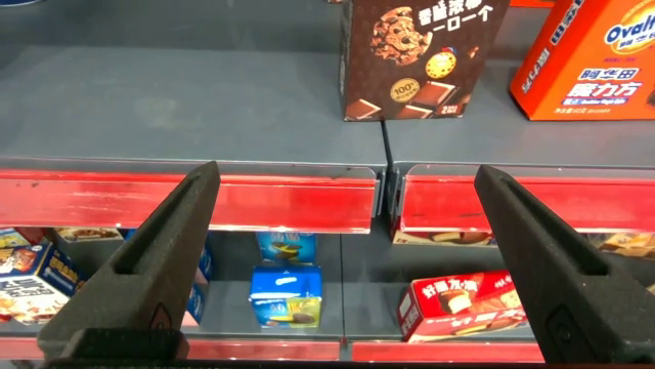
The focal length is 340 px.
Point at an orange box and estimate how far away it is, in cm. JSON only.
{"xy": [585, 76], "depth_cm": 22.2}
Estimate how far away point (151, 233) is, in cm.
8.7
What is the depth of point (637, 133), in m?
0.245
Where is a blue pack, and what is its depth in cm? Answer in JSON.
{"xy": [285, 286], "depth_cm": 46.9}
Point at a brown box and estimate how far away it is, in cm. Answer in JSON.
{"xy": [417, 42], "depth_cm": 20.5}
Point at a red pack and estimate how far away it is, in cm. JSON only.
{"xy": [467, 303], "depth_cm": 47.5}
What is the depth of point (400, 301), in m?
0.585
